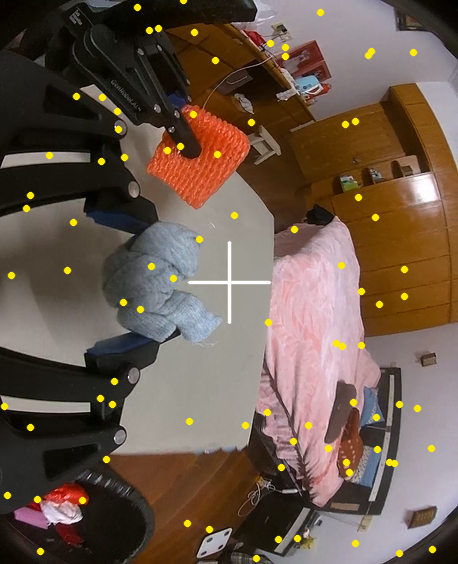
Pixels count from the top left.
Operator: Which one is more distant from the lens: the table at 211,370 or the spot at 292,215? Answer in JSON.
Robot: {"result": "spot at 292,215"}
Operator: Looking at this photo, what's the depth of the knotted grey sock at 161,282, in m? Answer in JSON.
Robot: {"result_m": 0.091}
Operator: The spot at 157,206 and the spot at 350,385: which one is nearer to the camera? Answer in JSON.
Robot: {"result": "spot at 157,206"}
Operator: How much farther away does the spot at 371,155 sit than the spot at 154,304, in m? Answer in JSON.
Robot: {"result_m": 2.227}
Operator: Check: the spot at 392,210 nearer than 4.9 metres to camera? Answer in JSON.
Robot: {"result": true}
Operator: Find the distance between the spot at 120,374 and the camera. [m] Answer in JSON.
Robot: {"result_m": 0.067}
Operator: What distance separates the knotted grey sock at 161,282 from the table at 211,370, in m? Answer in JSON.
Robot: {"result_m": 0.267}
